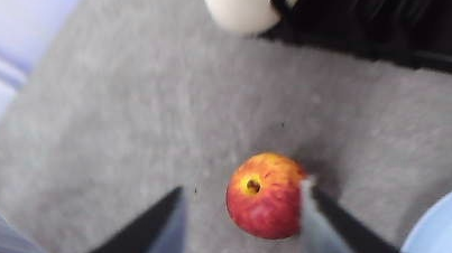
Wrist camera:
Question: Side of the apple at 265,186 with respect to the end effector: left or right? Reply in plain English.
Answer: Relative to the end effector, the apple at 265,186 falls on the right.

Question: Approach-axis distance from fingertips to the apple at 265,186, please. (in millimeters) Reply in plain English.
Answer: The remaining forward travel before the fingers are even with the apple at 265,186 is 255 mm.

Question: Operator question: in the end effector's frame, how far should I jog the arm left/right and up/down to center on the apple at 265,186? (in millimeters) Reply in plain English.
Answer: Aligning the claw with the apple at 265,186 in the end effector's frame takes 15 mm right and 149 mm down.

